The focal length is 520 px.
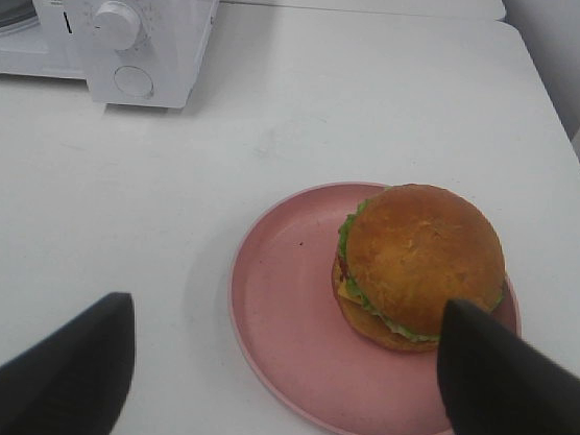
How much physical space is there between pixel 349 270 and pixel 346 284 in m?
0.01

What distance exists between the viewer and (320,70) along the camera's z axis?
1.940 ft

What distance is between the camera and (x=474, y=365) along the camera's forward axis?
0.10m

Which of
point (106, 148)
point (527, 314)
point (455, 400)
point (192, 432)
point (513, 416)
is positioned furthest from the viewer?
point (106, 148)

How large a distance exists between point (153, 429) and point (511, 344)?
295mm

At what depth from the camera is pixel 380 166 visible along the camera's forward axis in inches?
19.44

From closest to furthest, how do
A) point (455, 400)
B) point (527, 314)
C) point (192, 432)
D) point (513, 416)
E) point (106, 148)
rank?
point (513, 416)
point (455, 400)
point (192, 432)
point (527, 314)
point (106, 148)

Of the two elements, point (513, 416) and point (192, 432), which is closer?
point (513, 416)

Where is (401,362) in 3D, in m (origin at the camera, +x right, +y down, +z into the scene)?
(0.077, 0.100, 0.366)

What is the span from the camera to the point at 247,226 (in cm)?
44.4

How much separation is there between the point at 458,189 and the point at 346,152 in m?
0.11

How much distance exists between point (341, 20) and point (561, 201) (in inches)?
13.88

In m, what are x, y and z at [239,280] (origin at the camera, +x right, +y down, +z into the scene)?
(-0.038, 0.047, 0.392)

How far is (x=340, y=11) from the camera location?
0.68m

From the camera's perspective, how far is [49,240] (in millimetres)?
430

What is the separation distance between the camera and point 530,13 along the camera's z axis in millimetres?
712

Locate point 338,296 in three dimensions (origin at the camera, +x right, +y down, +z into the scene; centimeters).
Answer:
(3.4, 5.6, 37.0)

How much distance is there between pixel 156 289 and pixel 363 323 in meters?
0.16

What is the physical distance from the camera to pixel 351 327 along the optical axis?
1.253 feet

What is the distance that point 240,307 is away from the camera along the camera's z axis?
1.252 ft

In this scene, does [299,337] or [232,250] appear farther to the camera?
[232,250]

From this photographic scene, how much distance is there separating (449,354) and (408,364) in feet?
0.87

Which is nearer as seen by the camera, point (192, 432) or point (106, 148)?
point (192, 432)
